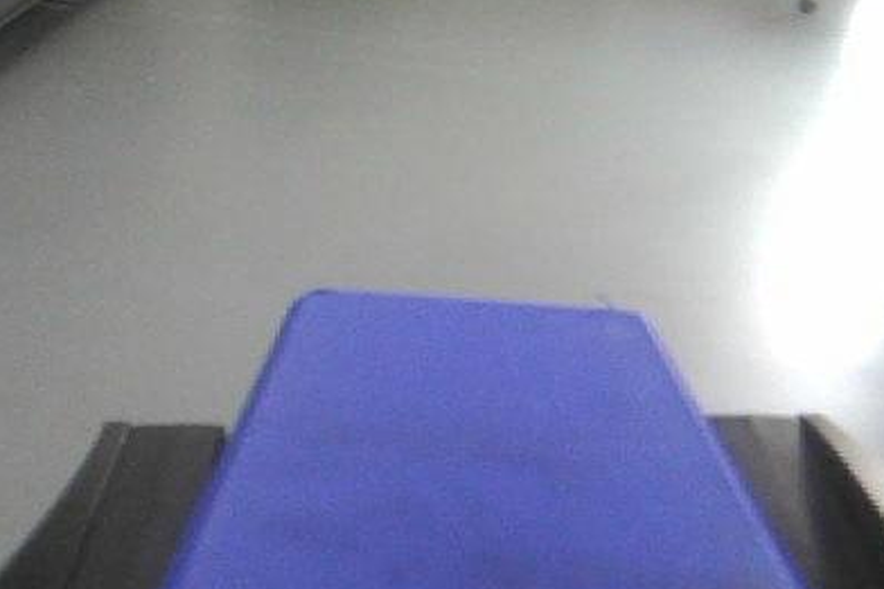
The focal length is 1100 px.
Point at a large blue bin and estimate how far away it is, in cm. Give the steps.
Location: (476, 542)
Opposite edges: (188, 531), (770, 531)
Apparent span = 770 - 188 = 582 px
Physical span: about 4.2 cm
Distance from the camera = focal length * physical span / apparent span = 1100 * 4.2 / 582 = 7.9 cm
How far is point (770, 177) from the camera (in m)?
2.504
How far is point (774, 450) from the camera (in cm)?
10.2
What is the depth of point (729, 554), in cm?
7.7
